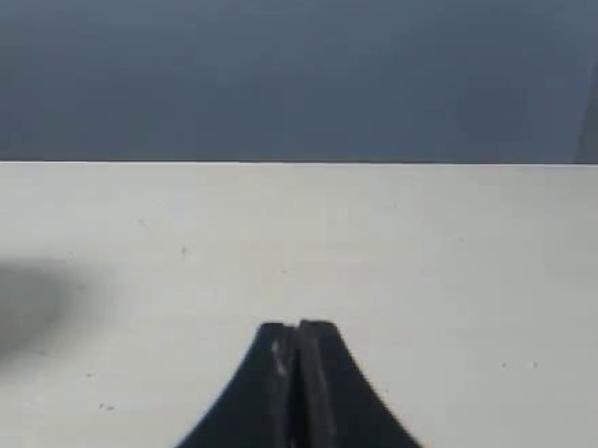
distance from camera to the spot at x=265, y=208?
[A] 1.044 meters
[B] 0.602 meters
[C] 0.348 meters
B
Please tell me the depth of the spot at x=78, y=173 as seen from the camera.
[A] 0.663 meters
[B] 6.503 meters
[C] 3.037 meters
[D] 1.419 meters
A
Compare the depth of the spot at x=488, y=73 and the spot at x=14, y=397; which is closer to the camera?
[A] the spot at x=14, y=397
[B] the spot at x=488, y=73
A
